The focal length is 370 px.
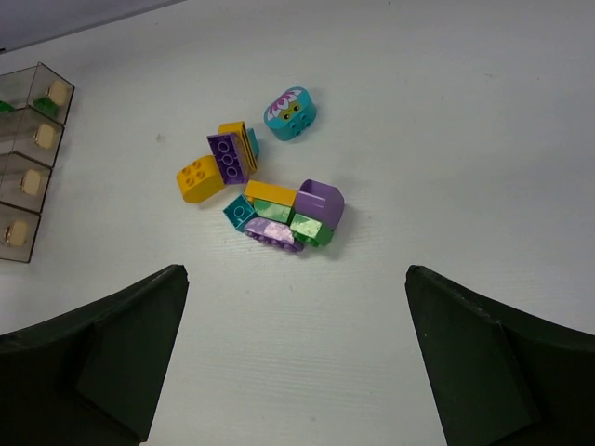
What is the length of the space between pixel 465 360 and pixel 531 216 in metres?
0.313

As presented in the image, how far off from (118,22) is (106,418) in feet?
2.435

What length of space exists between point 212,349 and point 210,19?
0.492 m

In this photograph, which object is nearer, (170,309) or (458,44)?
(170,309)

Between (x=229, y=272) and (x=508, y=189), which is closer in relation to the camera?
(x=508, y=189)

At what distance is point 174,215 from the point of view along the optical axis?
48.7 centimetres

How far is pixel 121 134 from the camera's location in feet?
1.853

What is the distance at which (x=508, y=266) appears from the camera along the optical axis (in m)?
0.341

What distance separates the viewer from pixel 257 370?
0.392 m

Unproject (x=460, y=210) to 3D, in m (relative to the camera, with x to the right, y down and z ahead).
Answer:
(0.169, -0.011, 0.369)

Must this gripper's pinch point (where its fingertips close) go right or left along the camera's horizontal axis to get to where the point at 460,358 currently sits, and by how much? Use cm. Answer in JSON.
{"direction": "right", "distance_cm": 4.5}

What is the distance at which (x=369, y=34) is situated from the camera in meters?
0.466

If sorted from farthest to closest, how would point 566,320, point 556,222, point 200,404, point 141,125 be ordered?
point 141,125 > point 200,404 > point 556,222 > point 566,320

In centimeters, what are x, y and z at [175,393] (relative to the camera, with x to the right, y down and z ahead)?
(-13.6, 19.7, 41.6)

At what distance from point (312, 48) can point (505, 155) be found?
279 mm

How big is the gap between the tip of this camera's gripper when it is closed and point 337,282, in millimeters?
249

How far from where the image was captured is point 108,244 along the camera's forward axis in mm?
511

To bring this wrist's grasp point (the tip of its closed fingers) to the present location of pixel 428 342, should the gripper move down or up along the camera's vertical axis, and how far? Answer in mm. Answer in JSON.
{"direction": "down", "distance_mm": 20}

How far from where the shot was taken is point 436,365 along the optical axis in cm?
11.6

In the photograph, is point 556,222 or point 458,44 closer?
point 556,222

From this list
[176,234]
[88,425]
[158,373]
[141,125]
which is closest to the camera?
[88,425]

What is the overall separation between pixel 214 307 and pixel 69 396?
362mm

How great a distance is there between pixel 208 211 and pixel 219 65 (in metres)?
0.227

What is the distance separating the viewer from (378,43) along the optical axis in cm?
45.8

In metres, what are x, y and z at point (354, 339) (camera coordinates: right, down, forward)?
(0.061, 0.119, 0.368)

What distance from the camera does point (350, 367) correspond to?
362 mm

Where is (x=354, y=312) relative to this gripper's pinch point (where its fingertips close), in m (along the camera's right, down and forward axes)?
(0.062, 0.073, 0.226)
